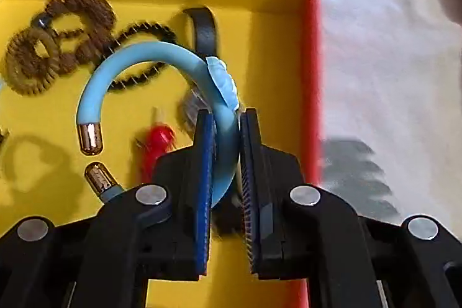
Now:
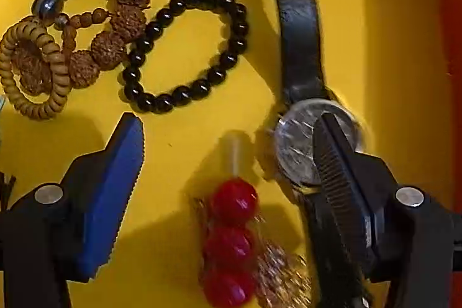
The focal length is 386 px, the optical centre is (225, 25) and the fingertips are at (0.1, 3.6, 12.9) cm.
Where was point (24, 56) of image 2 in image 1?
[25, 53]
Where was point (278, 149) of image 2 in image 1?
[189, 114]
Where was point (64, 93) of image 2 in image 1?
[52, 80]
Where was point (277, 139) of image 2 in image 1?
[189, 108]
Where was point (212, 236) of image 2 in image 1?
[145, 165]
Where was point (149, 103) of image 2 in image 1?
[111, 86]
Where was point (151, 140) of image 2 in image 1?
[109, 108]
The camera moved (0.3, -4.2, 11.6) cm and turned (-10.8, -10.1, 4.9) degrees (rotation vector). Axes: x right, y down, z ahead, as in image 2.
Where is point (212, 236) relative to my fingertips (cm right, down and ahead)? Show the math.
Match in image 1: (145, 165)
Lens distortion: too large to triangulate
Depth ≈ 13.3 cm
Right of the camera ≈ -0.5 cm
Down from the camera ≈ 8.1 cm
From the fingertips = (right, down, depth) − fingertips = (-0.5, 8.1, 13.3) − (0.1, 3.6, 12.9) = (-0.6, 4.5, 0.4) cm
Between the fingers? no
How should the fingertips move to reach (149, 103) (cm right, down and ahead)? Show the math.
Match in image 1: (111, 86)
Lens distortion: small
Without the rotation = (111, 86) rotated by (10.8, 10.1, -4.9) degrees = (185, 18)
Parallax in y = 18 − 103 = -85 px
Pixels from centre = 18 − 25 = -7 px
Depth = (focal length × move down − pixels from centre × move ahead) ÷ parallax = (386 × (-4.2) − (-7) × 11.6) ÷ (-85) = (-1621.2 − (-81.2)) ÷ (-85) = -1540 ÷ (-85) = 18.1 cm
Right of the camera = (x − centre x) × depth ÷ focal length = (149 − 225) × 18.1 ÷ 386 = -3.6 cm
Down from the camera = (y − centre y) × depth ÷ focal length = (103 − 25) × 18.1 ÷ 386 = 3.7 cm
From the fingertips = (right, down, depth) − fingertips = (-3.6, 3.7, 18.1) − (0.1, 3.6, 12.9) = (-3.7, 0.1, 5.2) cm
Between the fingers? no
